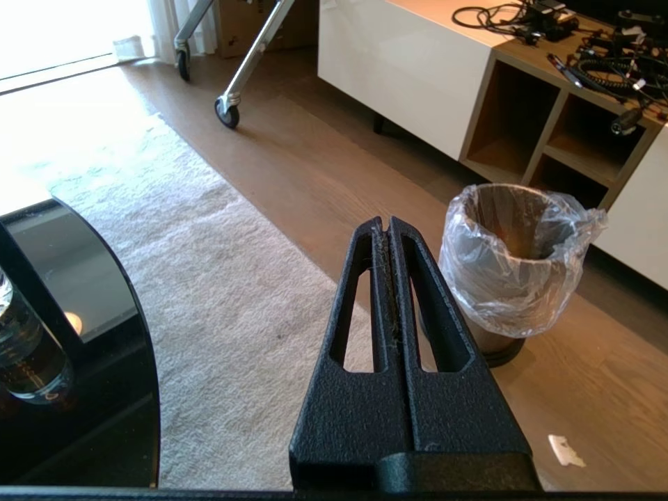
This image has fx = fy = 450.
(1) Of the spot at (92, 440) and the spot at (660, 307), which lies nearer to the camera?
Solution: The spot at (92, 440).
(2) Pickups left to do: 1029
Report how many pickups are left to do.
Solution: 1029 pickups
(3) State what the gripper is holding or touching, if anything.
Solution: Nothing; its fingers are closed and empty.
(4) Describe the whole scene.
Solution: A black gripper points into a room with a wooden floor and a pale rug, with a shiny black table at the left. A bin with a clear liner stands near a low white and wood cabinet that has dark cables piled on top. Bright light comes in at the upper left, near a metal stand on wheels.
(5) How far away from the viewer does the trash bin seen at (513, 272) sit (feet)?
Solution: 2.3 feet.
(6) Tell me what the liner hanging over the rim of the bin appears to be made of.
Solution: It appears to be made of thin, clear plastic.
